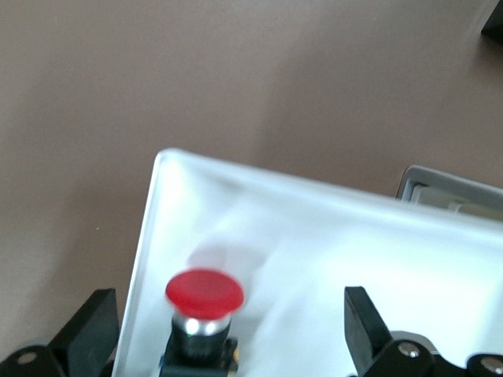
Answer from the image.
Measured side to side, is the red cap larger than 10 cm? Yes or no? no
